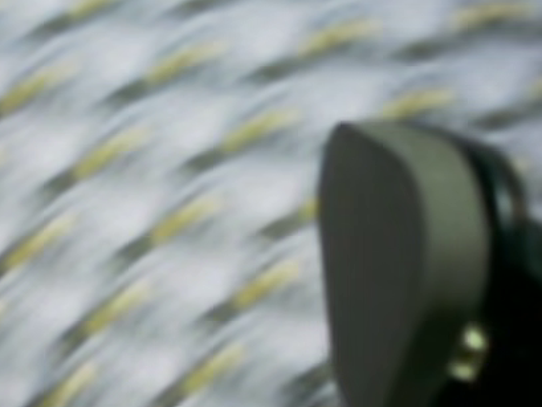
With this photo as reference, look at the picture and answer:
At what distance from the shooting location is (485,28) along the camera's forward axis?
7.63 inches

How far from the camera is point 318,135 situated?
0.625 ft

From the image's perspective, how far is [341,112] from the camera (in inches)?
7.52

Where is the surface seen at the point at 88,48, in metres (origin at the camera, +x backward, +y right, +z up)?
(-0.186, -0.049, 0.041)

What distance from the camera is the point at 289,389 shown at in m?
0.190

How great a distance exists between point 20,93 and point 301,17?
76mm

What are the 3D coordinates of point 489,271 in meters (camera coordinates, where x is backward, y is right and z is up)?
(-0.079, 0.022, -0.007)

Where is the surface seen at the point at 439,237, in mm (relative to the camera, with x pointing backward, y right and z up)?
(-77, 16, -4)

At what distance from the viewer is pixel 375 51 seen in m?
0.192

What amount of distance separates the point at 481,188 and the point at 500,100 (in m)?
0.121

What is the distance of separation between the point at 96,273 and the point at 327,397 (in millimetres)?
68

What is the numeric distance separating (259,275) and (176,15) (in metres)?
0.071

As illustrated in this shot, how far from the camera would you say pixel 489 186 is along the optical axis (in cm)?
8.1

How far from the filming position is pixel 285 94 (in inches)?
7.49

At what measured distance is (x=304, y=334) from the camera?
0.624 ft

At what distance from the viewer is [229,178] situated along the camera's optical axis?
0.189 meters

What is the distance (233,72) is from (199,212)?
0.038 m

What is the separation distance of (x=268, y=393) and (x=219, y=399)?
0.042 feet
